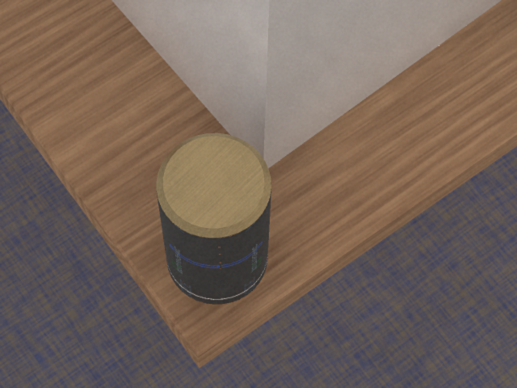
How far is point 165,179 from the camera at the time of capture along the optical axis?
739 mm

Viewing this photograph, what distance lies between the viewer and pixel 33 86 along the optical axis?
0.901 m

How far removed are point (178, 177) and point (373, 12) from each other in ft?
0.533

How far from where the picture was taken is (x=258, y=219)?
73.6cm

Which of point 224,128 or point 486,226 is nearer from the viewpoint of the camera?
point 224,128

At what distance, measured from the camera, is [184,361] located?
1.501m

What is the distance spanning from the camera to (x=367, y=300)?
1.534 meters

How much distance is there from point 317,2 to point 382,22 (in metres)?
0.099

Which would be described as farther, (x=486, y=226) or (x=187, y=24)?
(x=486, y=226)

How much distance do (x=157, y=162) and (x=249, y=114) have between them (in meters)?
0.087

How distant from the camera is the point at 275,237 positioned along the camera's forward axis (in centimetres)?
85.7

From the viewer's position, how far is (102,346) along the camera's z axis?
1.507m

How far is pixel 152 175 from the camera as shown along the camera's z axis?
0.875 m

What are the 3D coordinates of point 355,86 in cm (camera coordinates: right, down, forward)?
(6.5, -7.2, 86.8)

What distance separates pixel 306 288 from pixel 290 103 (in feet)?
0.422

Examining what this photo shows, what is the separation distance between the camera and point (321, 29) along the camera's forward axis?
757mm

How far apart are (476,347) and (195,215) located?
0.850 meters

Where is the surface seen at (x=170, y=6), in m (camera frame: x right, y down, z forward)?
(-0.056, -0.119, 0.827)

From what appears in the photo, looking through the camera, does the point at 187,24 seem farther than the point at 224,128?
No

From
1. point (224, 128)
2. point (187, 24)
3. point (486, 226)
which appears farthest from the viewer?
point (486, 226)

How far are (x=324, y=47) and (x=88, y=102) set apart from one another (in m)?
0.197

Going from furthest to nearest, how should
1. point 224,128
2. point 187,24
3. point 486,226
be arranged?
point 486,226 → point 224,128 → point 187,24

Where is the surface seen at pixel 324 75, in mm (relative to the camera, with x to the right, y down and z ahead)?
(41, -75, 816)
